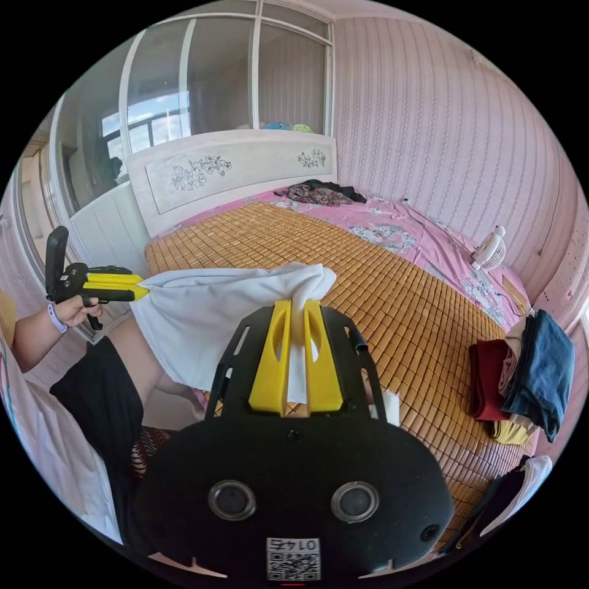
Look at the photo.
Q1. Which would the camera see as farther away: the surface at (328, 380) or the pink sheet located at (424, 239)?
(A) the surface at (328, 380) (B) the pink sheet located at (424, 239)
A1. B

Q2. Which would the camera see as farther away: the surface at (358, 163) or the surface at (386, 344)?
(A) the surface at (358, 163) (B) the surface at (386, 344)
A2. A

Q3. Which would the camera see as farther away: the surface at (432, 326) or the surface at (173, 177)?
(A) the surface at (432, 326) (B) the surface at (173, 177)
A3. B

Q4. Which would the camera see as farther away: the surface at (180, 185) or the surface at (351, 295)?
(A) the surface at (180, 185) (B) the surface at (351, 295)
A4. A

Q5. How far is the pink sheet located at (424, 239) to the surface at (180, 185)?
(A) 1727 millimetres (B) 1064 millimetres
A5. A

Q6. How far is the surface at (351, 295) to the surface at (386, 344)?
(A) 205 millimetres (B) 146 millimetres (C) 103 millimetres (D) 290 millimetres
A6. A

